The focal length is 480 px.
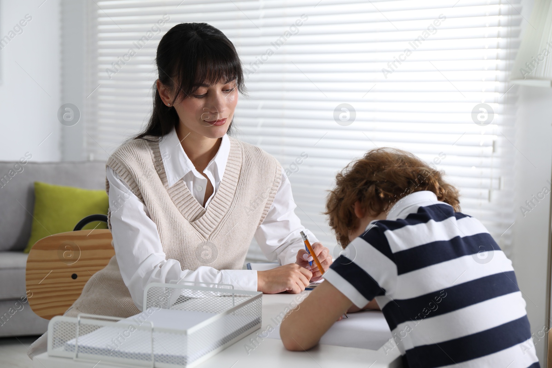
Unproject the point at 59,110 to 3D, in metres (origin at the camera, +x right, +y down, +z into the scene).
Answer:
(-1.52, -0.52, 3.39)

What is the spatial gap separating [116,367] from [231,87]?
2.82ft

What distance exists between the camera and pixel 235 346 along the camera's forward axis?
0.86 m

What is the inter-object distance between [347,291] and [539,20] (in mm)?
1462

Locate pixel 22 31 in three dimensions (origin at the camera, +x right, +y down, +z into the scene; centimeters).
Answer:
(-167, -101, 318)

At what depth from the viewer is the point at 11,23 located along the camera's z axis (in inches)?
124

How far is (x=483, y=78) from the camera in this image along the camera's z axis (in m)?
2.16

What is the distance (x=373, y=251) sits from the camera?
83 cm

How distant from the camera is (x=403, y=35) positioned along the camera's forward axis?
233 cm

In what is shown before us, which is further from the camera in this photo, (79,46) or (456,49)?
(79,46)

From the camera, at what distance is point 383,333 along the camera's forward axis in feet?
3.15

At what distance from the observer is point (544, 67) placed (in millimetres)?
1671

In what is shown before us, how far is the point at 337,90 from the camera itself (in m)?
2.50

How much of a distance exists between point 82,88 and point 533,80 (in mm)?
2751

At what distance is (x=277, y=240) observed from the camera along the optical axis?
156 centimetres

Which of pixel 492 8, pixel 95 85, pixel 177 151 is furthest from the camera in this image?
pixel 95 85

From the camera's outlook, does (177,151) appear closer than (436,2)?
Yes

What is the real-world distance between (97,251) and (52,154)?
6.53 feet

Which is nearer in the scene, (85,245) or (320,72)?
(85,245)

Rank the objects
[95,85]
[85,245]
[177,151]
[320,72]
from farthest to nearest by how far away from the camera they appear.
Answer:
1. [95,85]
2. [320,72]
3. [85,245]
4. [177,151]

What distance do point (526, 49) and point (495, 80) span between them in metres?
0.39

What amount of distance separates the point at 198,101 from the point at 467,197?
1.44 metres

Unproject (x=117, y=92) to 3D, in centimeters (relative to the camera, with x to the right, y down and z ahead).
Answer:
(-103, -59, 312)
